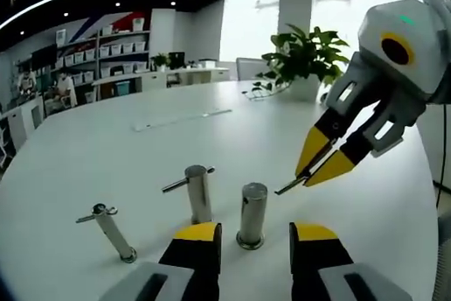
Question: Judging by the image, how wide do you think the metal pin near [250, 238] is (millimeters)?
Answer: 17 mm.

